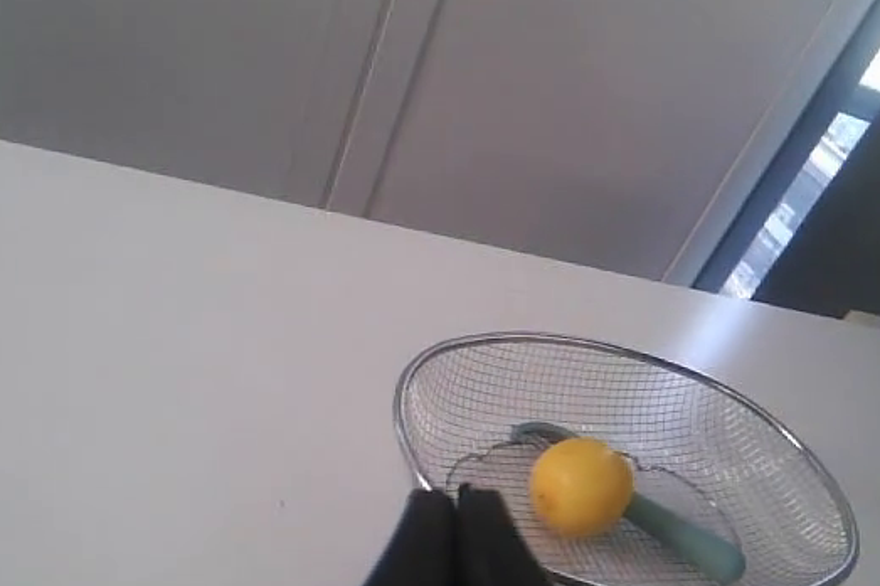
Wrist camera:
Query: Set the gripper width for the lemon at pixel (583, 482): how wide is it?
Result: about 2.3in
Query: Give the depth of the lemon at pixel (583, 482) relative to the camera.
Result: about 18.0in
